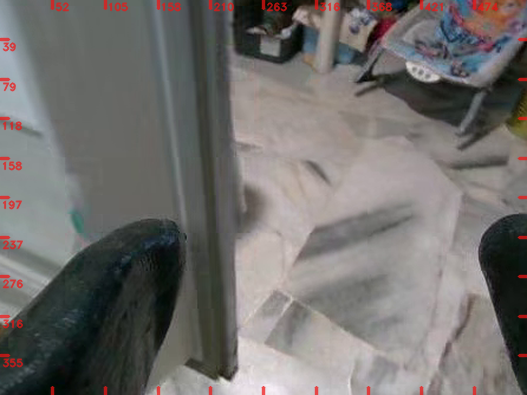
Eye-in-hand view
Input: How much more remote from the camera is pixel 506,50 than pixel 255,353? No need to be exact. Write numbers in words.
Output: twenty-one inches
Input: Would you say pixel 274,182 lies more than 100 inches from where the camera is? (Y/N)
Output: N
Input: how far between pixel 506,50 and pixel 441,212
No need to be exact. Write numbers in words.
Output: twenty-four inches
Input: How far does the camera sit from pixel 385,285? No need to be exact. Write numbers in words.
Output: forty-one inches
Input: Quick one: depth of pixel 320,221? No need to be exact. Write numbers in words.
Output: forty-seven inches
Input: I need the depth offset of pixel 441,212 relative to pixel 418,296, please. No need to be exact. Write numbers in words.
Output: eight inches
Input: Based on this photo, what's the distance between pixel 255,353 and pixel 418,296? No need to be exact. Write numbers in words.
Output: fifteen inches
